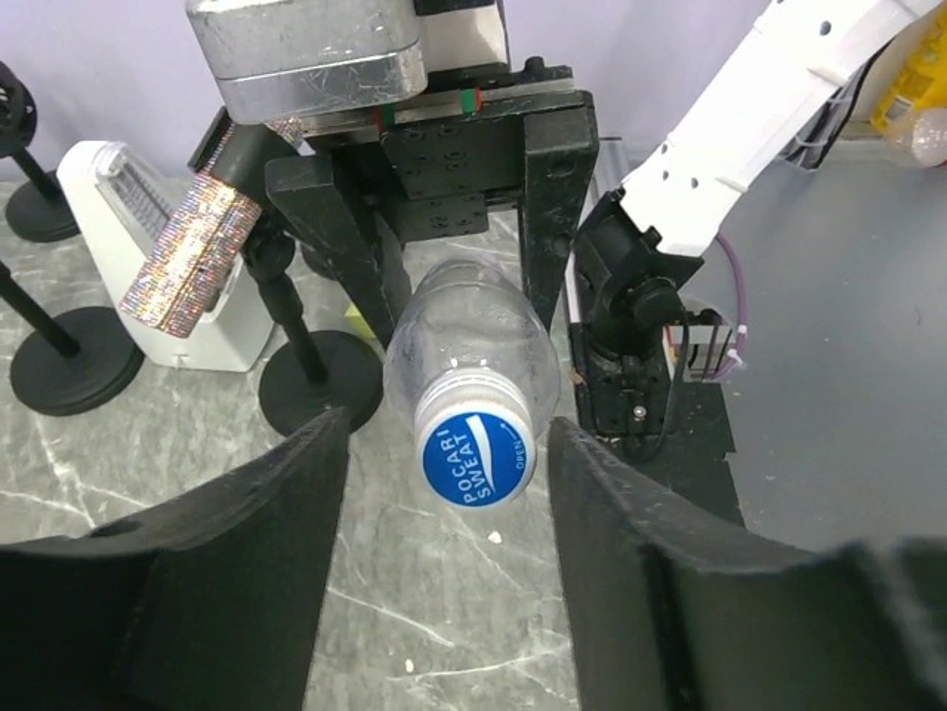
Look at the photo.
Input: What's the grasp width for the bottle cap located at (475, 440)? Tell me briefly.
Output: Something like 28 millimetres.
